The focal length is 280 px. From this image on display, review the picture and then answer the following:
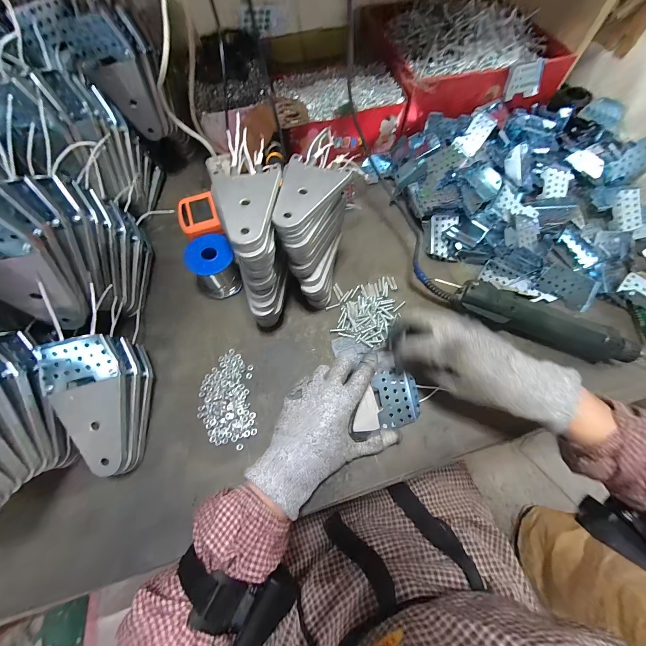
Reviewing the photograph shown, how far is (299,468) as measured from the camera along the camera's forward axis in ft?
0.885

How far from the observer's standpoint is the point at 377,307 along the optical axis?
39.0cm

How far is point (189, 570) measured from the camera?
0.239 m

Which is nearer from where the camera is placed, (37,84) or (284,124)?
(37,84)

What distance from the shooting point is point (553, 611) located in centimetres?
75.9

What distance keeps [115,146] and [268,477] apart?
461mm

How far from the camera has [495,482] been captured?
3.263 ft

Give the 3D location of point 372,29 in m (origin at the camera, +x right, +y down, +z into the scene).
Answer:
(0.093, -0.556, 0.537)

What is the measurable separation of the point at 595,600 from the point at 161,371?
1027 mm

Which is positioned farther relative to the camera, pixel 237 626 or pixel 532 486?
pixel 532 486

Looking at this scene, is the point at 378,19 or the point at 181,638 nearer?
the point at 181,638

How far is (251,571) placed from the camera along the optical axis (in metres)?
0.229

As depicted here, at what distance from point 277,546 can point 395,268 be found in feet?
1.186

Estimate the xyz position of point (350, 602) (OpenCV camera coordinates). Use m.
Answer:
(0.035, 0.351, 0.357)

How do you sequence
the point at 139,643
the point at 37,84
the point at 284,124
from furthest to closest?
the point at 284,124 > the point at 37,84 > the point at 139,643

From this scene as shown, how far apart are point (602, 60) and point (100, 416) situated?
89.7 centimetres

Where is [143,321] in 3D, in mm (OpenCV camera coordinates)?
(-243, -2, 385)

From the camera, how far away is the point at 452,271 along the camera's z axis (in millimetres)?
421

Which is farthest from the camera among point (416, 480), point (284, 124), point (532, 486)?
point (532, 486)

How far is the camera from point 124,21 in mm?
350

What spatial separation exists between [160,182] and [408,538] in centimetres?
69.0

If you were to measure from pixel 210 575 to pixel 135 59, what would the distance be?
0.575 metres

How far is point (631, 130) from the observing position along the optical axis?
479mm
